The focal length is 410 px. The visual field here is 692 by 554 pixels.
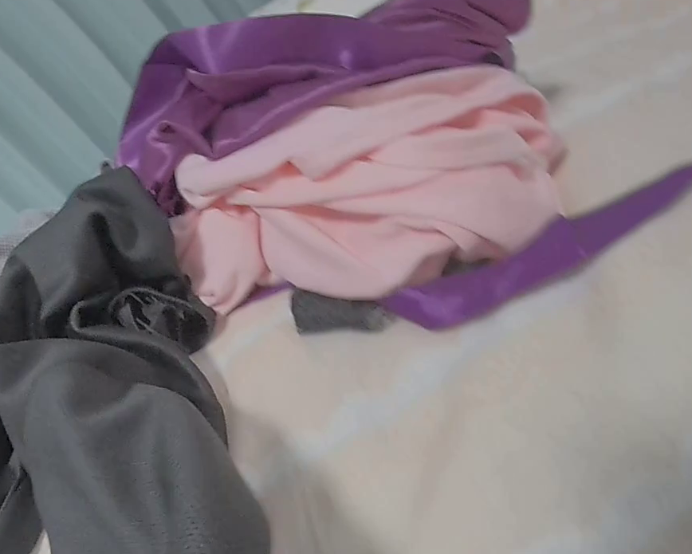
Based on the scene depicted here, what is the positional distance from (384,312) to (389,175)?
0.053 meters

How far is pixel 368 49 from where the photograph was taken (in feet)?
0.648

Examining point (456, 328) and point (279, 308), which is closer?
point (456, 328)

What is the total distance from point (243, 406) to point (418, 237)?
98 mm

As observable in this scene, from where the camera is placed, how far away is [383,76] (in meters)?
0.193

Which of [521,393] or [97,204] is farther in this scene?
[97,204]

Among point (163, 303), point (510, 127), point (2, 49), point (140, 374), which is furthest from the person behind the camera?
point (2, 49)

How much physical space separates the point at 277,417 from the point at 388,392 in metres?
0.045

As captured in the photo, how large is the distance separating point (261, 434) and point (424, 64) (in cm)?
17.9

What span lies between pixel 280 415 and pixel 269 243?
0.085 m

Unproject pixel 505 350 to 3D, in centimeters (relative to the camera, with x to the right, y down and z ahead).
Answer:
(5.4, 2.2, 14.3)

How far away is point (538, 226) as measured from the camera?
0.162 meters

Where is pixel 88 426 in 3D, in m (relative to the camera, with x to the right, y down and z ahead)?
(-0.079, 0.044, 0.105)

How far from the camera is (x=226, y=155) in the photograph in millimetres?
198

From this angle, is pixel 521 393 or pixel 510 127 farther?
pixel 510 127

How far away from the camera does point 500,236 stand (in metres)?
0.158

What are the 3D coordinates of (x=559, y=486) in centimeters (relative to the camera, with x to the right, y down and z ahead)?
(6.1, 5.0, 10.3)

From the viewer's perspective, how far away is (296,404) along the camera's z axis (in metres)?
0.158

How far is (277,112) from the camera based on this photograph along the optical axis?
0.628 feet

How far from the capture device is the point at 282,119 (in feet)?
0.630

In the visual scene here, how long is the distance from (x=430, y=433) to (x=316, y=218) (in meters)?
0.102

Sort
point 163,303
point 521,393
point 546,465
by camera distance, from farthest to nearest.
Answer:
point 163,303
point 521,393
point 546,465

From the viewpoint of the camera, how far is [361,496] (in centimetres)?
11.9
